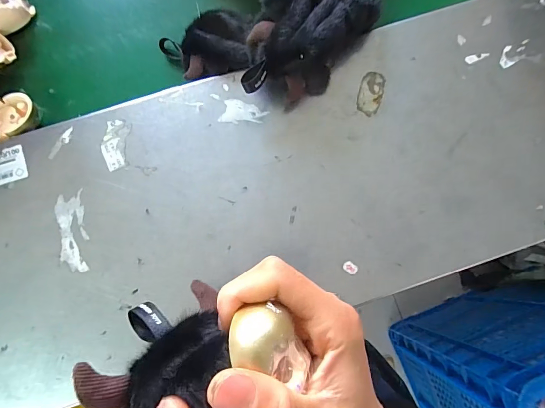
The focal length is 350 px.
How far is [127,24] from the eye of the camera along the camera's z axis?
0.372 m

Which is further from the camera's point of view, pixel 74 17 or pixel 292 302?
pixel 74 17

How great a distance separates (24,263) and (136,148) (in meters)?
0.137

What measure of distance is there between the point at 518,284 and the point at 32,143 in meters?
1.061

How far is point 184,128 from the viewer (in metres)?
0.325

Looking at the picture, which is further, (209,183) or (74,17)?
(74,17)

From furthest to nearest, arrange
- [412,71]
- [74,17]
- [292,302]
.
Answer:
[74,17]
[412,71]
[292,302]

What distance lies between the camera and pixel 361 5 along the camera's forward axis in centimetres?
30.3

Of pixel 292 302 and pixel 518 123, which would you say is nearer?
pixel 292 302

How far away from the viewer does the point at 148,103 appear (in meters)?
0.330

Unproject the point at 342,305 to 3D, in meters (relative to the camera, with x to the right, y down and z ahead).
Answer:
(0.036, 0.052, 0.179)

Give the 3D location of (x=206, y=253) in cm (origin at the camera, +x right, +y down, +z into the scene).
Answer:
(-5.8, 4.3, 30.6)

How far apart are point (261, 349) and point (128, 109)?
266 millimetres

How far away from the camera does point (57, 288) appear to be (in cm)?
29.7

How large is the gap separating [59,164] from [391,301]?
92.9 cm

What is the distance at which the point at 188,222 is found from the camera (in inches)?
12.29

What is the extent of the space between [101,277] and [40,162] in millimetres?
120

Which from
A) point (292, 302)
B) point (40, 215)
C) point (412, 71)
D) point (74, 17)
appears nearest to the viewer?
point (292, 302)

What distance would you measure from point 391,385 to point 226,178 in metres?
0.353

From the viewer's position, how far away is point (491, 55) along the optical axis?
1.121 feet

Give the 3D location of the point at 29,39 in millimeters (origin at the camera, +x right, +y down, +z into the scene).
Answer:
(-251, -170, 366)

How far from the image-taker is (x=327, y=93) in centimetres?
33.7

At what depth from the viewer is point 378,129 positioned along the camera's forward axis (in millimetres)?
329
